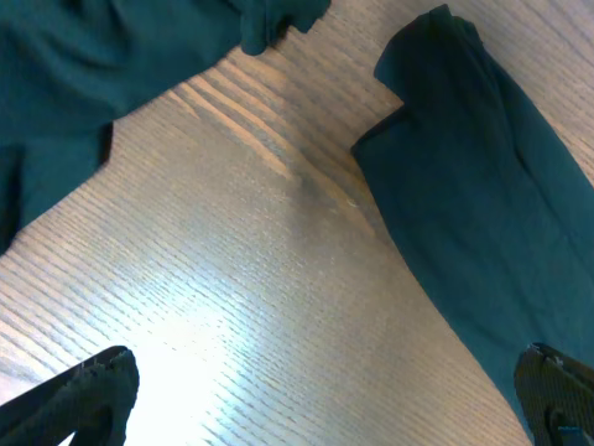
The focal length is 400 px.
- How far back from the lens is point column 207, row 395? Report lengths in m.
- Somewhere near 0.256 m.
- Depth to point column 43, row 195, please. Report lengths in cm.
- That's 24.9 cm.
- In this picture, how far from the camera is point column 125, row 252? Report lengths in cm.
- It's roughly 25.6 cm from the lens.
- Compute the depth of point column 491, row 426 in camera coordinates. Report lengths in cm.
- Roughly 26.1 cm from the viewpoint.
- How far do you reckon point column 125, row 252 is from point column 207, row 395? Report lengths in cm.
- Roughly 10.3 cm in a straight line.
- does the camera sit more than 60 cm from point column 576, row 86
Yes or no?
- No.
